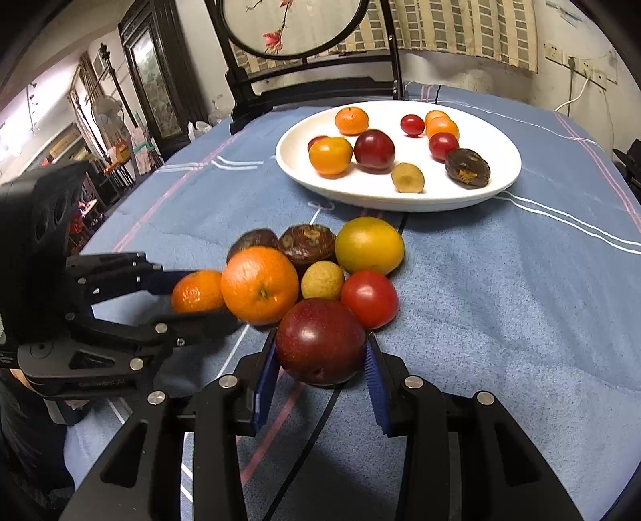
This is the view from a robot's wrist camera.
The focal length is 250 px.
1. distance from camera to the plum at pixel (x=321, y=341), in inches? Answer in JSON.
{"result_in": 3.7}
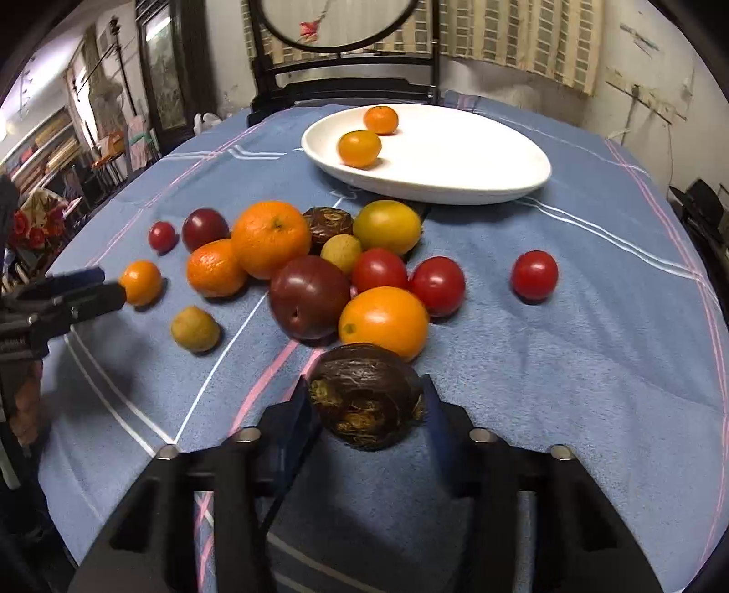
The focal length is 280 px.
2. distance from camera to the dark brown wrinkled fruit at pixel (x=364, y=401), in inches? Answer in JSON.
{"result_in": 3.8}
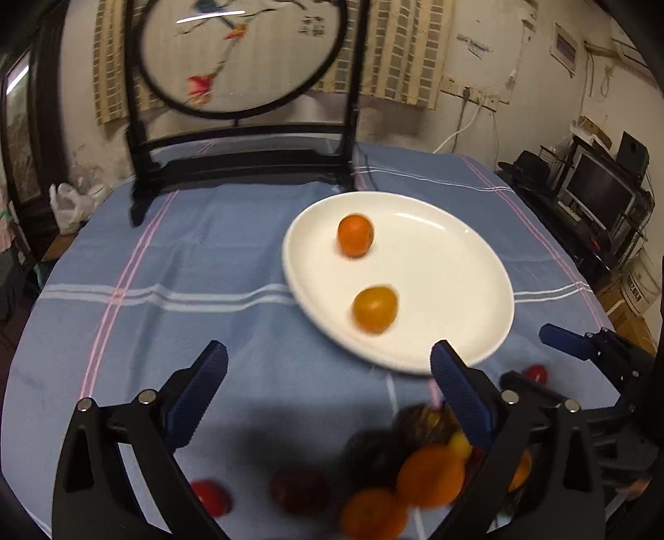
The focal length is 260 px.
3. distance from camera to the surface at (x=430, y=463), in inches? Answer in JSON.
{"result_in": 4.3}
